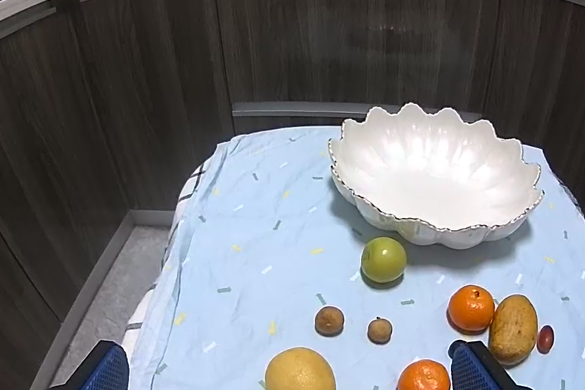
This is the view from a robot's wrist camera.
Would a 4.1 inches gap between the fingers be too small for the green apple at [385, 260]?
A. Yes B. No
Answer:
B
Given that the yellow lemon at [299, 382] won't move, must the mango at [511, 329] go left or right to reach it?
A. right B. left
Answer:
B
Which direction, right or left, gets the white scalloped bowl at [435, 173] over to the yellow lemon at [299, 382]?
A. left B. right
Answer:
A
The mango at [511, 329] doesn't move. Which direction in the frame, up or down, does the green apple at [385, 260] have to travel to reach it?
A. up B. down
Answer:
B
